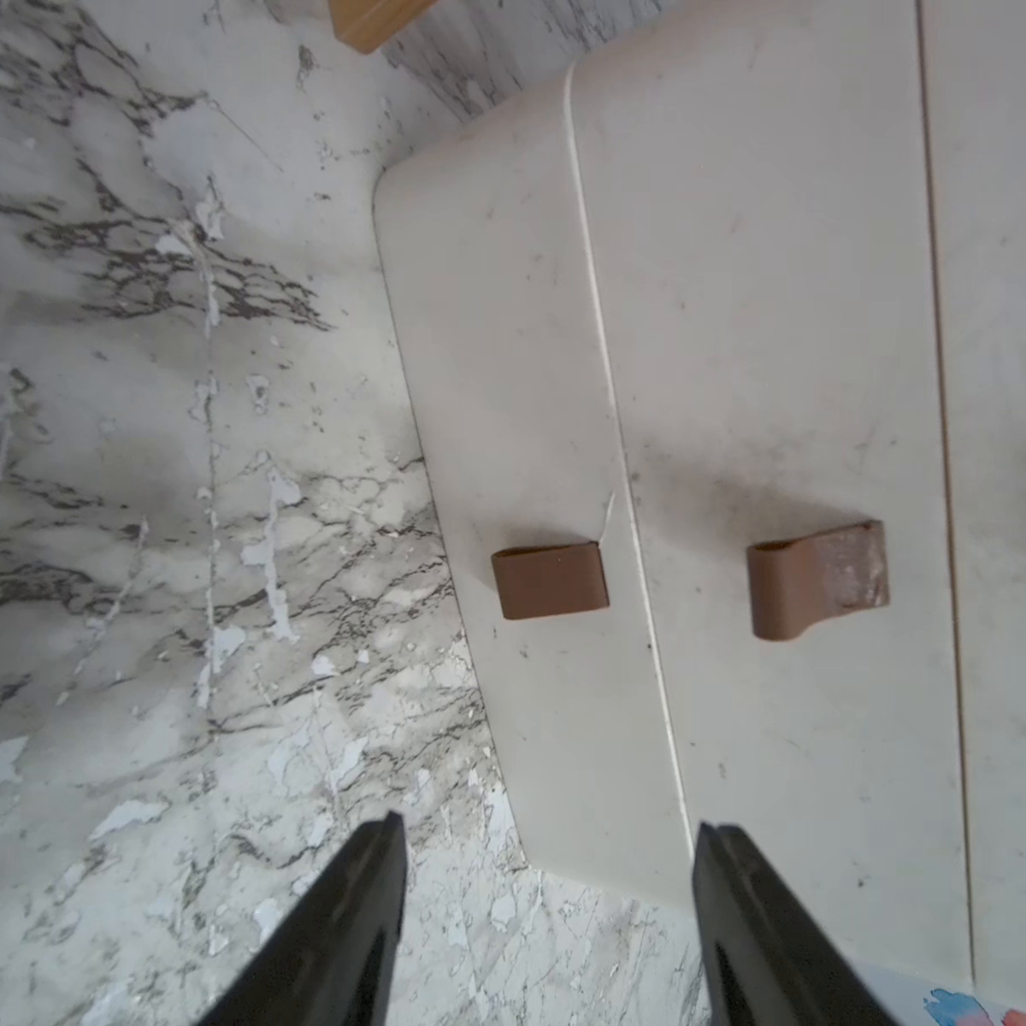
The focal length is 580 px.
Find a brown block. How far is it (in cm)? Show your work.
Location: (549, 582)
Edges: (496, 586), (602, 573)
Apparent size = sqrt((602 - 496)**2 + (586 - 573)**2) = 107 px
Actual size ~ 3.6 cm
Distance = focal length * actual size / apparent size = 580 * 3.6 / 107 = 19.5 cm
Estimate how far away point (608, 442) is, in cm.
16.8
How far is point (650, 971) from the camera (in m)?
0.330
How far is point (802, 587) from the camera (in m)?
0.133
